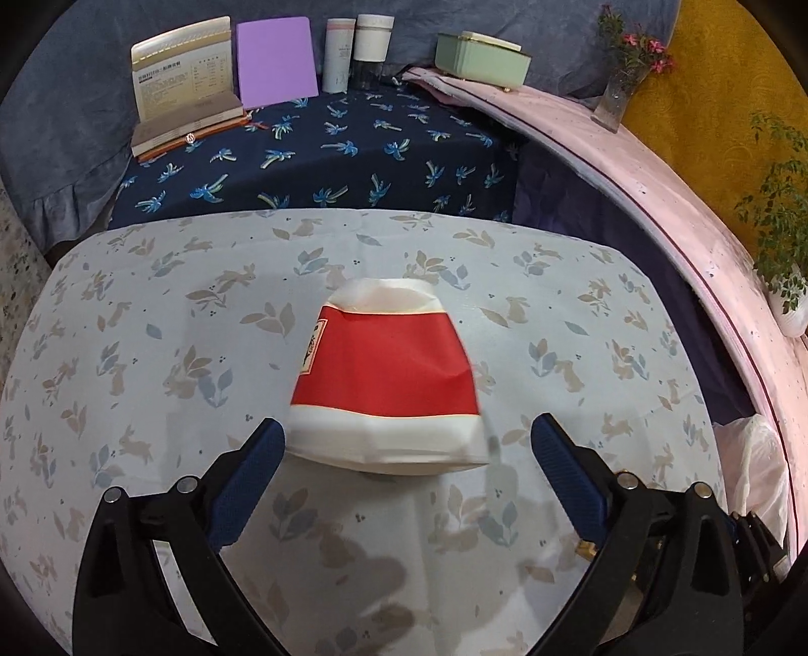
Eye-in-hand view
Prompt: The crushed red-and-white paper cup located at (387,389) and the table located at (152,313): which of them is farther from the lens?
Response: The table, by depth.

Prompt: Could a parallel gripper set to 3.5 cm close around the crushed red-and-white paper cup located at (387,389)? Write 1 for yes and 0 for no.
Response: 0

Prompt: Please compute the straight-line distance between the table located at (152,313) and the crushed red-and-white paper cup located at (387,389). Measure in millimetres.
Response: It's about 171 mm.

